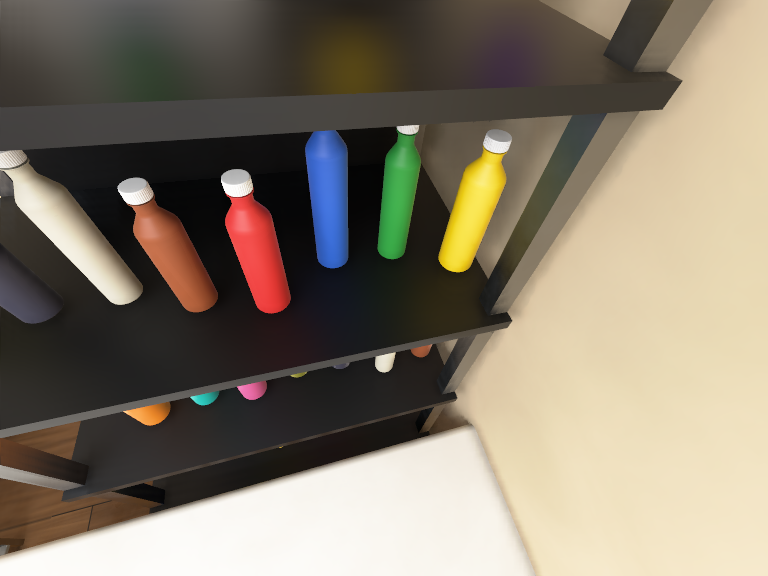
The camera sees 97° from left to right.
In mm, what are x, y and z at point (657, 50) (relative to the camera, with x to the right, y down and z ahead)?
(236, -205, 293)

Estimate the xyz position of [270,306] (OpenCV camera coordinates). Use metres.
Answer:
(-0.182, 0.030, 0.544)

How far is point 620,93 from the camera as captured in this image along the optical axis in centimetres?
29.3

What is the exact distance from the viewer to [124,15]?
29.1 centimetres

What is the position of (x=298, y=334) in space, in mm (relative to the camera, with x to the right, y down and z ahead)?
(-143, 78, 566)

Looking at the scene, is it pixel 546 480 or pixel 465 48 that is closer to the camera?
pixel 465 48

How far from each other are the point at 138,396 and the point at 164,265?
0.195 metres

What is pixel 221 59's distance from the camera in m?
0.252

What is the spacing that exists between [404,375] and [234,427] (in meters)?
0.456

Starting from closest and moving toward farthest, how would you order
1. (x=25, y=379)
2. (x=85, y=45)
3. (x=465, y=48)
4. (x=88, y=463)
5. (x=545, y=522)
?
1. (x=85, y=45)
2. (x=465, y=48)
3. (x=25, y=379)
4. (x=545, y=522)
5. (x=88, y=463)

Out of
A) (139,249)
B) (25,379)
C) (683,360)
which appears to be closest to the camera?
(683,360)

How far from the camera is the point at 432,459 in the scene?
916 mm

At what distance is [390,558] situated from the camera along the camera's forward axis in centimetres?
78.1

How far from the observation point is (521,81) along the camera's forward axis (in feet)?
0.887

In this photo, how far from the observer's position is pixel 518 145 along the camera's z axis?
0.597 metres

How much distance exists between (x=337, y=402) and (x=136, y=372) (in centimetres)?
49.7

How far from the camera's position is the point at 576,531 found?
619 mm

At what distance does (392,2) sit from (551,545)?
3.192 feet

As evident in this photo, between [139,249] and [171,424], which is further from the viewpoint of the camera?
[171,424]

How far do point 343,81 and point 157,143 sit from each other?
65.9 cm

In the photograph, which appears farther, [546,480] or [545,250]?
[546,480]

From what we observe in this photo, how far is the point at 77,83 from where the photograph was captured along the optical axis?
21.3cm

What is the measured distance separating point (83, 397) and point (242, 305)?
0.244 m
